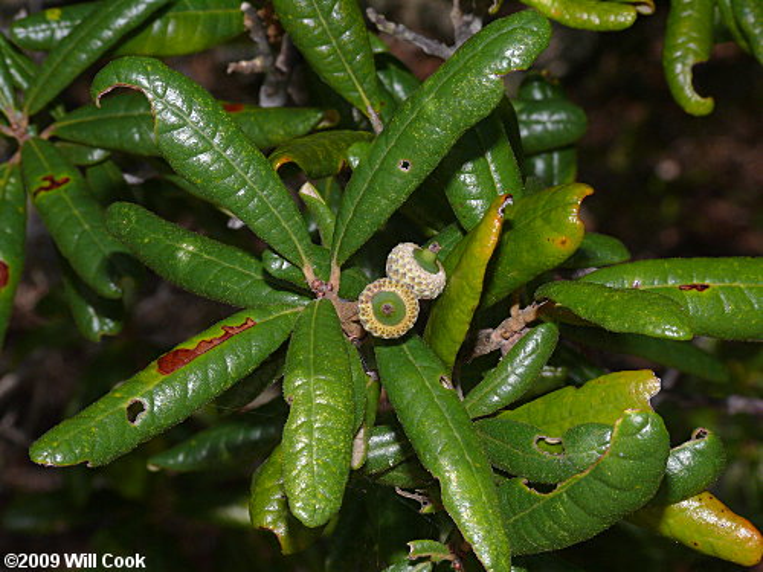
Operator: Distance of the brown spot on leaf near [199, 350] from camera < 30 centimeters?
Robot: Yes
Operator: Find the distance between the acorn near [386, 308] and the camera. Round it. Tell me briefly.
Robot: The depth is 24 centimeters.
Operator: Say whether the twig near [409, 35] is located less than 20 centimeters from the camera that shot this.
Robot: No
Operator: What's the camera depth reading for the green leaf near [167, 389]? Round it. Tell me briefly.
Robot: About 25 centimeters.
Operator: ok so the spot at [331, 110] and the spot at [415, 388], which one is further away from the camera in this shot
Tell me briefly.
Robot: It's the spot at [331, 110].
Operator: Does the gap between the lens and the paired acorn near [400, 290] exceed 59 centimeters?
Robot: No
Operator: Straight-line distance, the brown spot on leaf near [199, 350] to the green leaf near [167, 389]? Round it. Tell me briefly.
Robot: Straight line: 1 centimeter.
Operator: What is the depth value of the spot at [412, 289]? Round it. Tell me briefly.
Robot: 25 centimeters or so.
